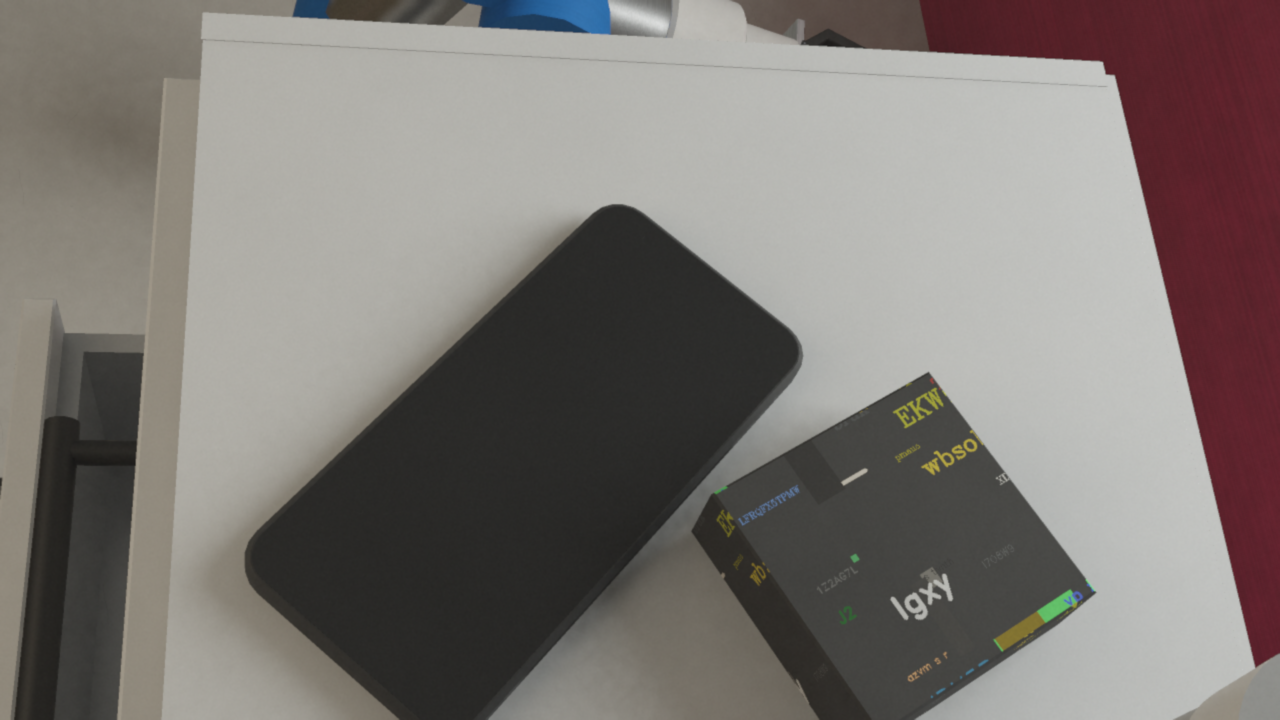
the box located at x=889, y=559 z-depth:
17.4 inches
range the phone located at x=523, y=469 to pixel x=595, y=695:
2.5 inches
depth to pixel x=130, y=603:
17.5 inches
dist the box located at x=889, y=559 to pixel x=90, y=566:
14.8 inches
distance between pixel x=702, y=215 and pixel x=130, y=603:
7.9 inches
